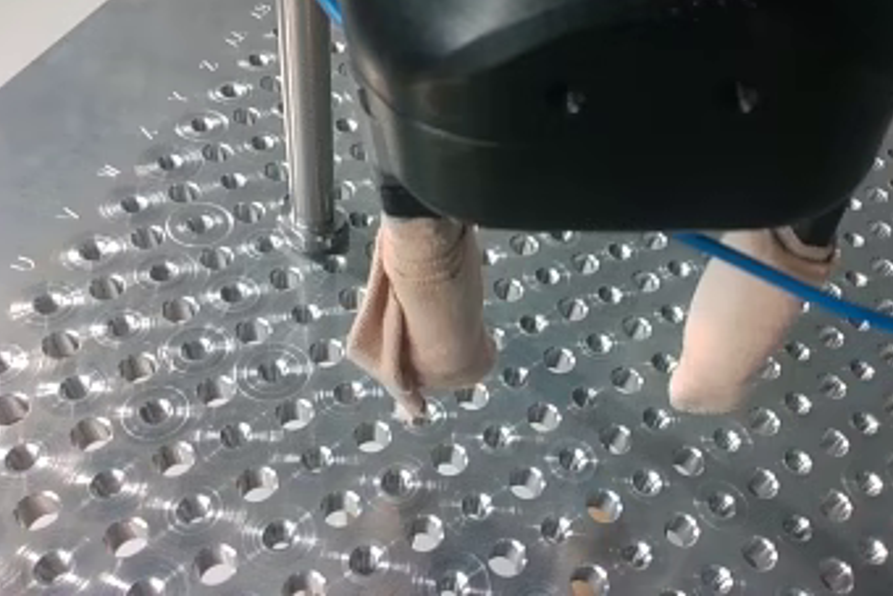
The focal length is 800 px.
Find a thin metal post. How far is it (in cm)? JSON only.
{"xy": [313, 224], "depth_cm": 22.9}
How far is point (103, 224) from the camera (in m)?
0.226
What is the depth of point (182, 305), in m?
0.215
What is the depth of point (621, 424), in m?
0.216
